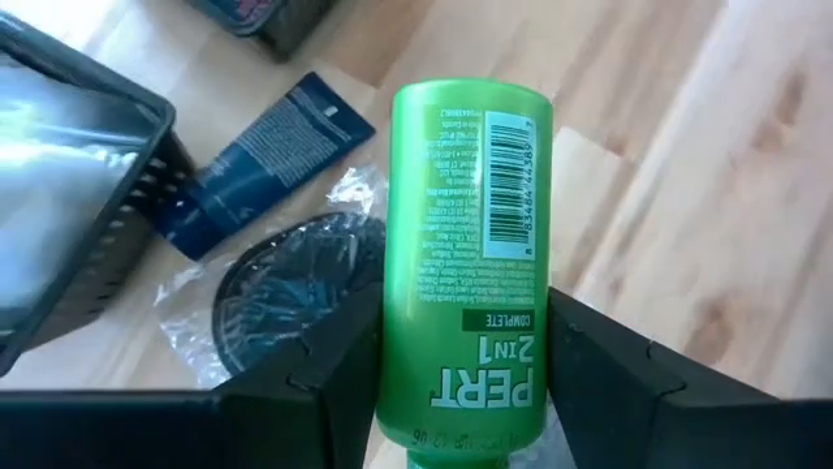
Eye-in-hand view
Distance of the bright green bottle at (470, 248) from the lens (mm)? 82 mm
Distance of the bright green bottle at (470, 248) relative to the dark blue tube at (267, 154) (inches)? 5.4 in
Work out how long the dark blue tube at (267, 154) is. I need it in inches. 3.9 in
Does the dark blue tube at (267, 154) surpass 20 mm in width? yes
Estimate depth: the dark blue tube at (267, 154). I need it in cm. 18.7 cm
